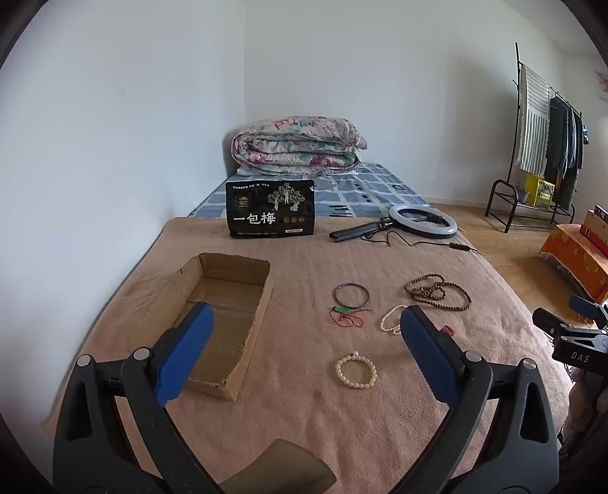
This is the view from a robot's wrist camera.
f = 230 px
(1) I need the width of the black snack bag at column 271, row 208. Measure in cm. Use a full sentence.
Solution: From the image, the width of the black snack bag at column 271, row 208 is estimated at 15.3 cm.
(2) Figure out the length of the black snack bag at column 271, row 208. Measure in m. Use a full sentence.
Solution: The estimate for the length of the black snack bag at column 271, row 208 is 0.232 m.
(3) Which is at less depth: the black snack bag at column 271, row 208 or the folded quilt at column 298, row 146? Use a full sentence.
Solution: Depth-wise, of the black snack bag at column 271, row 208 and the folded quilt at column 298, row 146, the nearer is the black snack bag.
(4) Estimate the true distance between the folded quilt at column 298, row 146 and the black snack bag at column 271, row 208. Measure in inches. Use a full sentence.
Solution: The actual distance between the folded quilt at column 298, row 146 and the black snack bag at column 271, row 208 is close to 28.2 in.
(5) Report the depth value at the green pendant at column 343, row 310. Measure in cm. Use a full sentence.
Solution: In this image, the depth of the green pendant at column 343, row 310 is roughly 40.0 cm.
